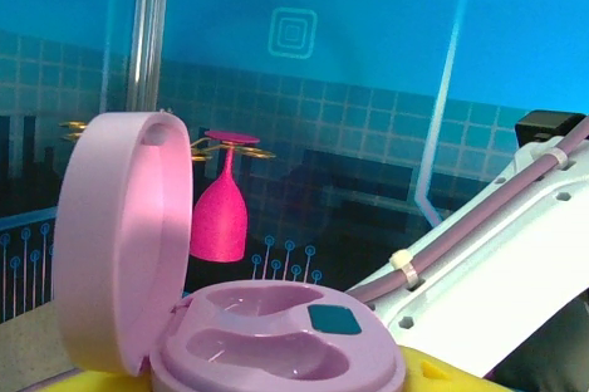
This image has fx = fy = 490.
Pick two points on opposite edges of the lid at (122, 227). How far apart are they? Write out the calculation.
Physical size ≈ 3.4 cm
Edges: (111, 370), (132, 114)
Size in the image = √((132 − 111)² + (370 − 114)²) = 257 px
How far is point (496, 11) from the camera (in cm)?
67.9
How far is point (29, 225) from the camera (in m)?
0.716
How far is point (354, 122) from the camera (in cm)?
76.7
